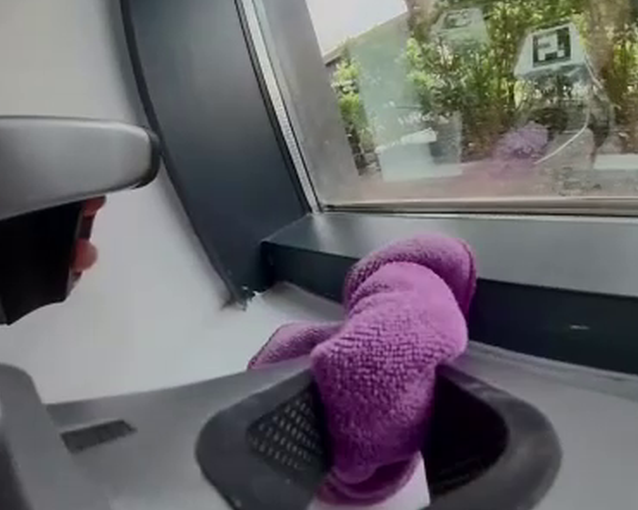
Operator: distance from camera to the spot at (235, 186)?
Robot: approximately 24.9 centimeters
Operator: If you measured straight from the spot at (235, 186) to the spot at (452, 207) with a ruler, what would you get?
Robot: approximately 19.8 centimeters
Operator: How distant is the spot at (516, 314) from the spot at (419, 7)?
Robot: approximately 21.6 centimeters
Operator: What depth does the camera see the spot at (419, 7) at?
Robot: approximately 13.1 centimeters
